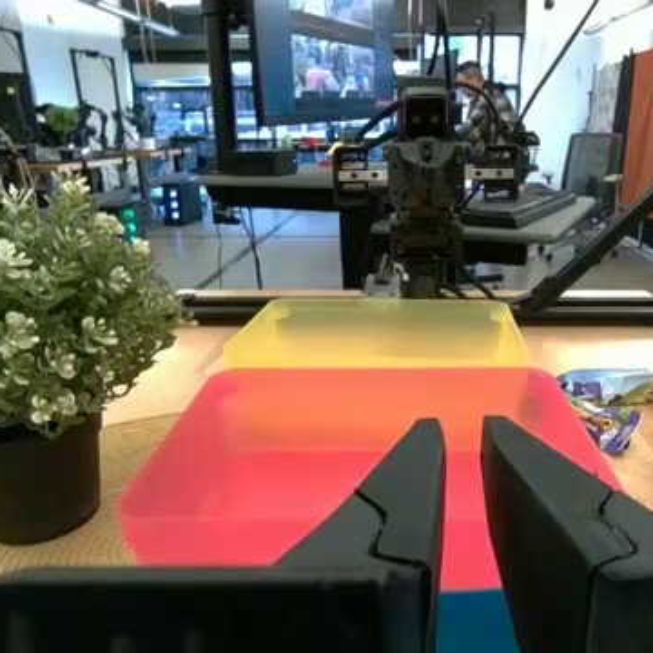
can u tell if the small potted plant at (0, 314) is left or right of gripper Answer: left
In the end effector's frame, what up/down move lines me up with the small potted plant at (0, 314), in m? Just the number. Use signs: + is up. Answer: -0.037
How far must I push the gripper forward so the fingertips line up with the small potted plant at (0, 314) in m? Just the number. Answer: 0.185
